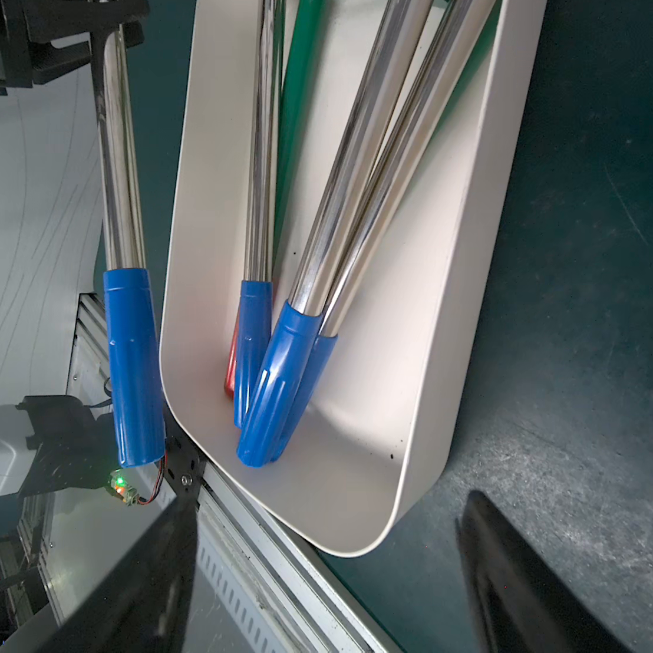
<question>how much do we shift the wrist sideways to center the fingers on the blue handle at pixel (130, 278)
Use m. Return JSON. Count right as positive.</question>
<answer>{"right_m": -0.109}</answer>
<question>Along the tool's pointing axis, how far past the tip is the blue handle at pixel (130, 278), in m? Return JSON.</question>
<answer>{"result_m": 0.140}</answer>
